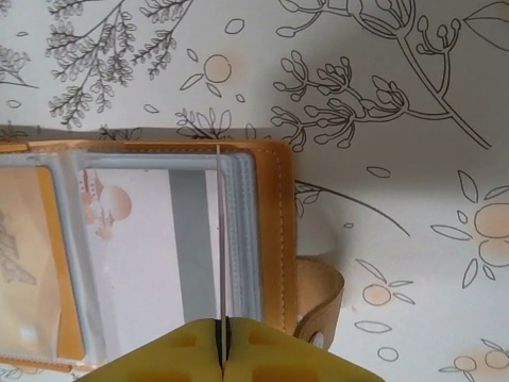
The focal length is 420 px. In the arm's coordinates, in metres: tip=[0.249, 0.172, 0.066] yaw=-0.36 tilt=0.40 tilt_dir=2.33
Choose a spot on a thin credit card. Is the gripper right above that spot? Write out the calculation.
Thin credit card: at (221, 235)
Where the gripper would land: (273, 251)
Offset right in the image ≈ -0.016 m
Offset up in the image ≈ 0.006 m
Image right, in the arm's axes = (cos(yaw), sin(yaw)) = (cos(-0.36), sin(-0.36)) = (0.936, -0.352)
Image up, in the arm's axes = (-sin(yaw), cos(yaw)) = (0.352, 0.936)
Move = offset right × image right + offset up × image up = -0.016 × (0.936, -0.352) + 0.006 × (0.352, 0.936) = (-0.013, 0.011) m
New position = tip + move = (0.249, 0.172) + (-0.013, 0.011) = (0.236, 0.183) m
Length of the move = √((-0.013)² + 0.011²) = 0.017 m
Lined up (within 0.02 m)? 0.017 < 0.02, so yes
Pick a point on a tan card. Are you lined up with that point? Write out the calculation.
Tan card: at (12, 256)
Where the gripper would land: (273, 251)
Offset right in the image ≈ -0.110 m
Offset up in the image ≈ -0.016 m
Image right, in the arm's axes = (cos(yaw), sin(yaw)) = (cos(-0.36), sin(-0.36)) = (0.936, -0.352)
Image up, in the arm's axes = (-sin(yaw), cos(yaw)) = (0.352, 0.936)
Move = offset right × image right + offset up × image up = -0.110 × (0.936, -0.352) + (-0.016) × (0.352, 0.936) = (-0.109, 0.024) m
New position = tip + move = (0.249, 0.172) + (-0.109, 0.024) = (0.140, 0.196) m
Length of the move = √((-0.109)² + 0.024²) = 0.112 m
Lined up (within 0.02 m)? 0.112 ≥ 0.02, so no
